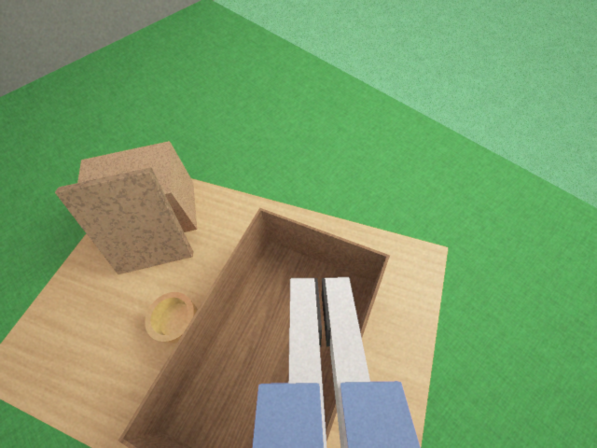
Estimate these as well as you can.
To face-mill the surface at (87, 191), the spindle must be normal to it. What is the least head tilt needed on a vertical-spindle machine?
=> 69 deg
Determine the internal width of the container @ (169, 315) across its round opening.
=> 1.2 inches
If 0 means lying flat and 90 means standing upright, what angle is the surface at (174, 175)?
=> 89 deg
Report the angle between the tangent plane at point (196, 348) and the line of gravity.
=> 0 deg
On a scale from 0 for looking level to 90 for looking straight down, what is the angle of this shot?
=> 60 deg
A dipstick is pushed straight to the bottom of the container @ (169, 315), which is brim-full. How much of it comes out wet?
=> 0.5 inches
